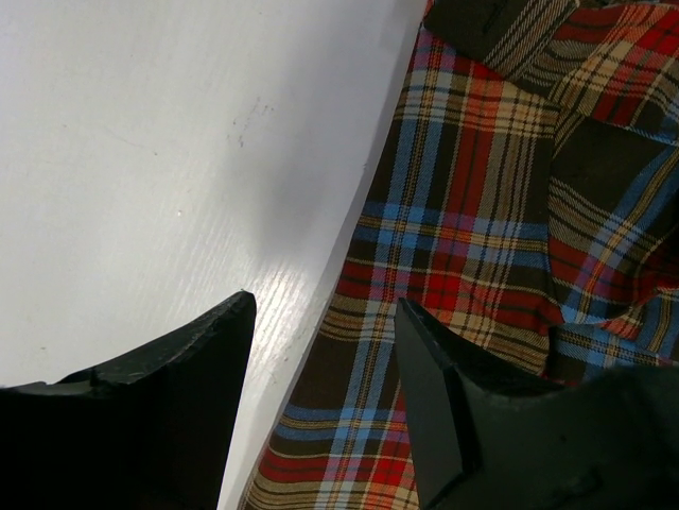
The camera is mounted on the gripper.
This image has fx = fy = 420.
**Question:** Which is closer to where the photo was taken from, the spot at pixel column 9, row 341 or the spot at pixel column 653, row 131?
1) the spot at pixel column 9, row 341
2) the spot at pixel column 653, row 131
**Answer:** 2) the spot at pixel column 653, row 131

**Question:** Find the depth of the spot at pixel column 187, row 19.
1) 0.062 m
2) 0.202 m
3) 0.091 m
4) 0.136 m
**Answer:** 2) 0.202 m

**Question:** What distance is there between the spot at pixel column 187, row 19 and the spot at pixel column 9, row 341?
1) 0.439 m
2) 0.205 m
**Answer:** 2) 0.205 m

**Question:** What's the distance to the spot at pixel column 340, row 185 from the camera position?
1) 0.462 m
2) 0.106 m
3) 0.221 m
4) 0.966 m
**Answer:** 3) 0.221 m

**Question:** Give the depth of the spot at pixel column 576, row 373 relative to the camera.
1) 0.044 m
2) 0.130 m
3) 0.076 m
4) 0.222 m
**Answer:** 4) 0.222 m

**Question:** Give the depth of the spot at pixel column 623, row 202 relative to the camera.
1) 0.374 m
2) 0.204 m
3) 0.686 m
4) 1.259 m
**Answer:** 2) 0.204 m

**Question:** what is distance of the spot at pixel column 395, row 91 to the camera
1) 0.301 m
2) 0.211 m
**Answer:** 2) 0.211 m

